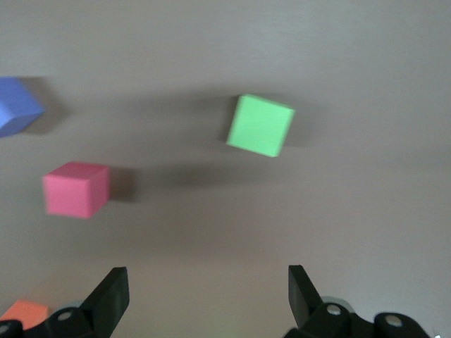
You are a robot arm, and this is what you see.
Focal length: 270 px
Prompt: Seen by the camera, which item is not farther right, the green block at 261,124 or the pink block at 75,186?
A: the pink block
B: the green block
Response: A

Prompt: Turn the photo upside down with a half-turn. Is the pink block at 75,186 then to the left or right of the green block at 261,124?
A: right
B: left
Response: A

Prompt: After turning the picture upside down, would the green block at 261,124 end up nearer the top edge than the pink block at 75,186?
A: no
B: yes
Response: A

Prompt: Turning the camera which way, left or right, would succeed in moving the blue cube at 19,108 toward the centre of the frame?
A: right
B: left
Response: B

